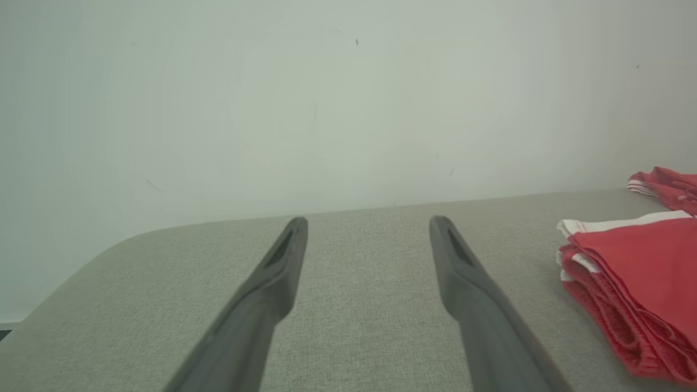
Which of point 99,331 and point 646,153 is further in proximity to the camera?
point 646,153

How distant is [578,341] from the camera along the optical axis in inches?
8.72

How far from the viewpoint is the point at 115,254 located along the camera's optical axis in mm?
417

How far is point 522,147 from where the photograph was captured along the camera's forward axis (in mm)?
608

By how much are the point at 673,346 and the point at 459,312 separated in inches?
8.12

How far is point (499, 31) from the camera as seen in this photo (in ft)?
1.714

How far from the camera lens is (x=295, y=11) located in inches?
19.43

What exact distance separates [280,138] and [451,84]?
32.6cm

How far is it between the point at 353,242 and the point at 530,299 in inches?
7.45

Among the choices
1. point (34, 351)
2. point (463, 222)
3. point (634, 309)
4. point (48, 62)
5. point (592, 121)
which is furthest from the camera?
point (592, 121)

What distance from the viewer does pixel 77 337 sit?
10.87 inches

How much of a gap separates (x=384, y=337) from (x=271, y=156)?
42.0 cm

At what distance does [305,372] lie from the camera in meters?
0.221

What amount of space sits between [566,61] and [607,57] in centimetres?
9.0

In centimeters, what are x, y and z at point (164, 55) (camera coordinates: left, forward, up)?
(29.8, 50.5, 22.9)

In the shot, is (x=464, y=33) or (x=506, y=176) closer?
(x=464, y=33)

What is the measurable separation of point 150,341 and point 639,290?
0.384 metres

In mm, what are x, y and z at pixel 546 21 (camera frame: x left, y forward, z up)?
(-352, 520, 313)

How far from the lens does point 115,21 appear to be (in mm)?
483

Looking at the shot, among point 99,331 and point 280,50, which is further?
point 280,50

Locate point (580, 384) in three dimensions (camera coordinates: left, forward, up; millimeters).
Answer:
(-158, 195, -129)

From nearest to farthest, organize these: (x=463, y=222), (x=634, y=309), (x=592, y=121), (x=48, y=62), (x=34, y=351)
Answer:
(x=634, y=309), (x=34, y=351), (x=463, y=222), (x=48, y=62), (x=592, y=121)

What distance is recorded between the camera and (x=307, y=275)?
1.033ft
